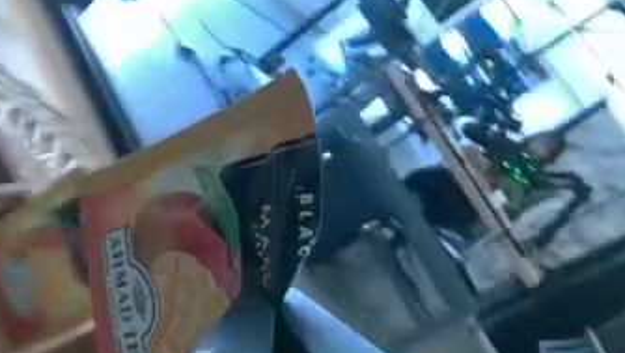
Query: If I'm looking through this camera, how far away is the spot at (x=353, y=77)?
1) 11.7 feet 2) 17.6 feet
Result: 1
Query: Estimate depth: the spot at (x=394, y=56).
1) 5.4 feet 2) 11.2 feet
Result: 2
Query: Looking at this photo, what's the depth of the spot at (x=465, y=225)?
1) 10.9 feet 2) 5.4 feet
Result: 1
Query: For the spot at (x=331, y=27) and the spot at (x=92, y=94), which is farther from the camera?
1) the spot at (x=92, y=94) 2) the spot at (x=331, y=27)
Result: 2
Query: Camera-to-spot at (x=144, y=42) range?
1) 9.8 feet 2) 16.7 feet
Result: 1
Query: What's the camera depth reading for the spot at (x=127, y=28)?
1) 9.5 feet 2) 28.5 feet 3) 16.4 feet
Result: 1
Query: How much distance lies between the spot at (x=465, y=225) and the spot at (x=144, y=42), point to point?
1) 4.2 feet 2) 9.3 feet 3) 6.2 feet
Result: 3
